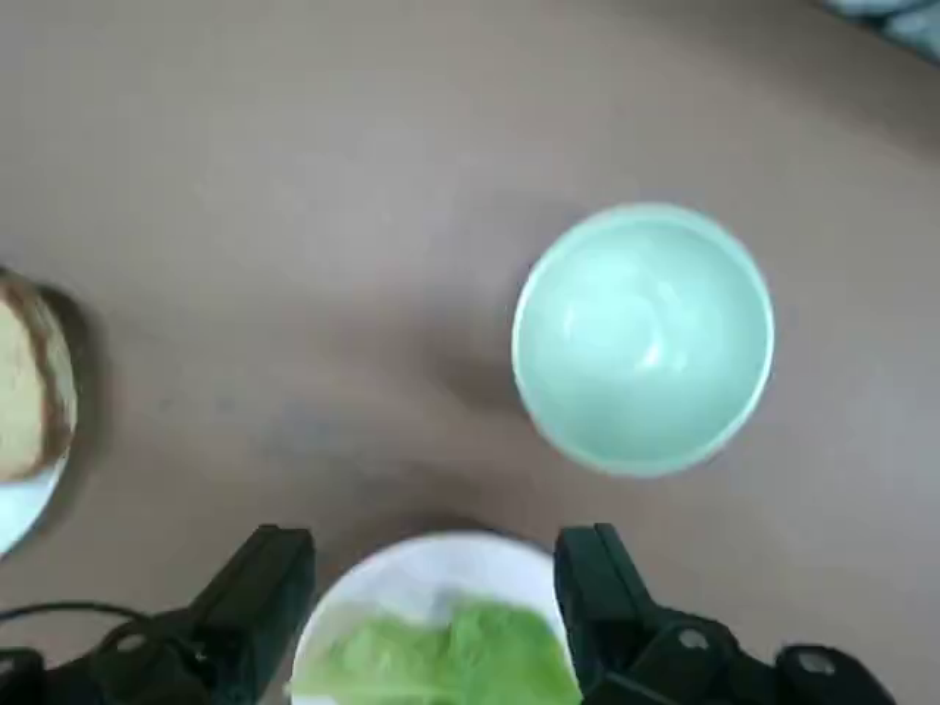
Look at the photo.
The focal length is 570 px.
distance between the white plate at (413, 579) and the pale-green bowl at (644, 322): 19.1 cm
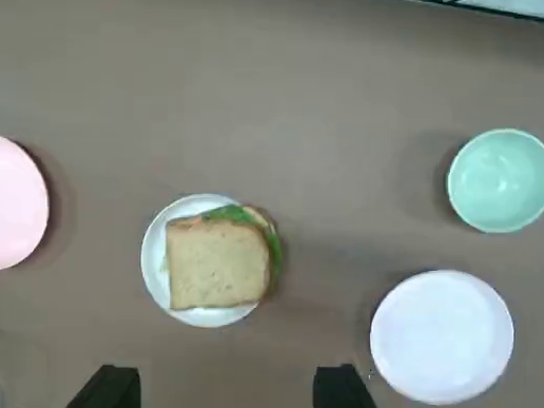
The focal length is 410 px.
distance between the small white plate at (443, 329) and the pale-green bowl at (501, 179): 21.0 cm
